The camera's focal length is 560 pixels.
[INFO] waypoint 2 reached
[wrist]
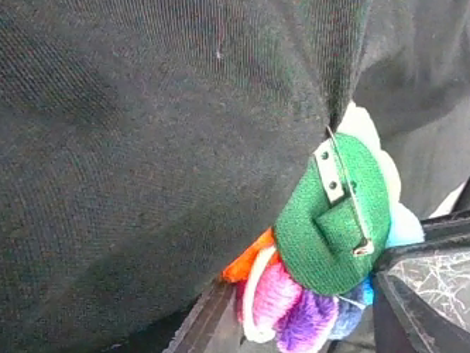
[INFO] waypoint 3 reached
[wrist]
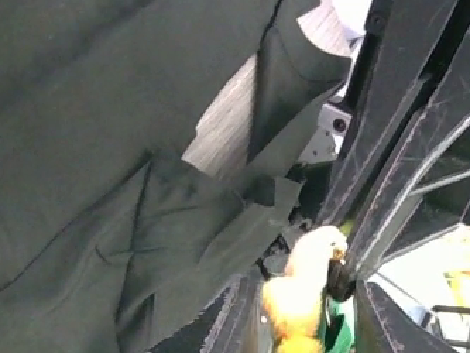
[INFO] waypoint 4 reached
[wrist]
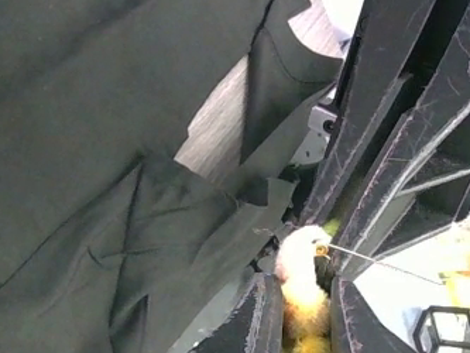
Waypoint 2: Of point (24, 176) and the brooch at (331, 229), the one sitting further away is the brooch at (331, 229).
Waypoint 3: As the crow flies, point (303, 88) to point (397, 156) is 40.9 centimetres.
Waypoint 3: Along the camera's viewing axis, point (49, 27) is 34.3 centimetres out.
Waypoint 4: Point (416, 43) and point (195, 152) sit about 28.3 centimetres from each other.
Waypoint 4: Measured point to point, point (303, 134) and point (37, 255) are 28.7 centimetres apart.
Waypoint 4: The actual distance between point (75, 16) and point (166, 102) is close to 8.5 centimetres.
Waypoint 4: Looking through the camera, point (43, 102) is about 33.3 centimetres away.
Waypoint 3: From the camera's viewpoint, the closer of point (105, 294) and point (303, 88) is point (105, 294).
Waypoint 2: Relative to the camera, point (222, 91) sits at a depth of 10.6 centimetres.
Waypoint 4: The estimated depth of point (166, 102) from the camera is 41.8 centimetres.
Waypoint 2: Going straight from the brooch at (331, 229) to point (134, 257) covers 5.1 centimetres.
